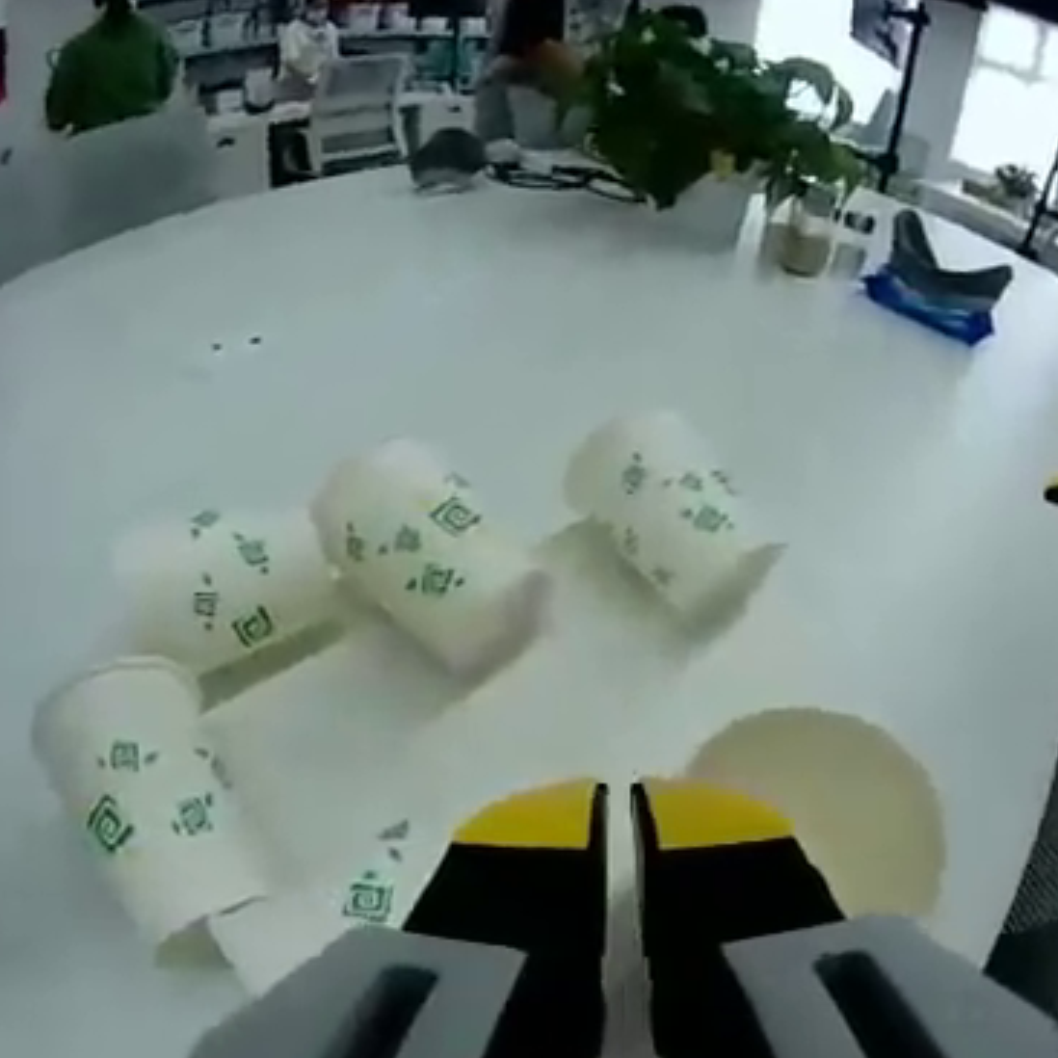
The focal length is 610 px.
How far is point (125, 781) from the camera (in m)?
0.115
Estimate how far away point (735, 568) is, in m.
0.242
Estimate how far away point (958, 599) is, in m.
0.304
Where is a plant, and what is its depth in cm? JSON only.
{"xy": [686, 105], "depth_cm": 56.2}
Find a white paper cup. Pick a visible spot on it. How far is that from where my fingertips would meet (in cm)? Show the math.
Where the fingertips would meet: pixel (600, 730), depth: about 12.4 cm
White paper cup: pixel (646, 478), depth: about 25.6 cm
Forward = object depth - fingertip depth = 25.6 - 12.4 = 13.2 cm
Right of the fingertips: about 1.7 cm
Down from the fingertips: about -5.7 cm
Total distance = sqrt(forward^2 + right^2 + down^2) = sqrt(13.2^2 + 1.7^2 + (-5.7)^2) = 14.5 cm
